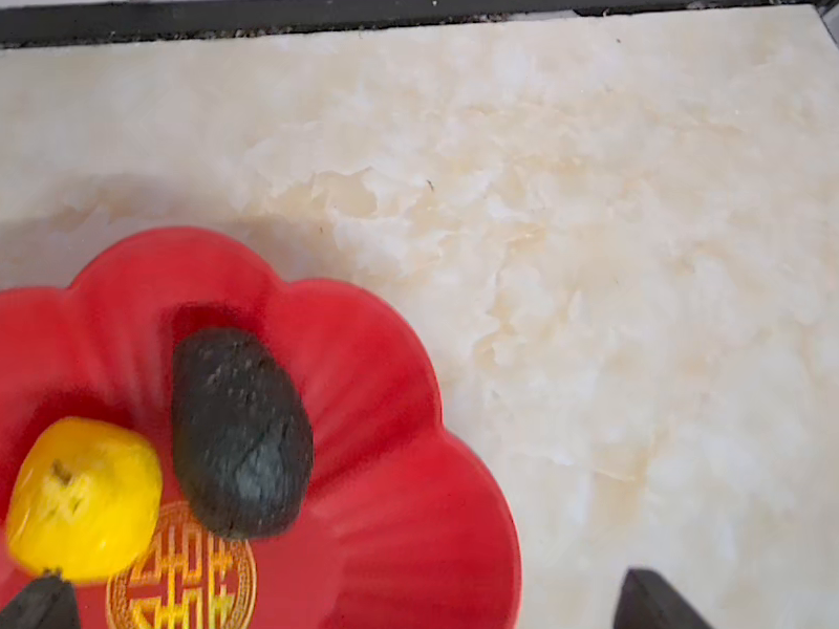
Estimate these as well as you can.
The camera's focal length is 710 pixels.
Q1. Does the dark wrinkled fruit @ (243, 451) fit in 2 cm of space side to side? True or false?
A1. False.

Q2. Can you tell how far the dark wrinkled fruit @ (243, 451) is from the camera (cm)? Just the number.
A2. 26.4

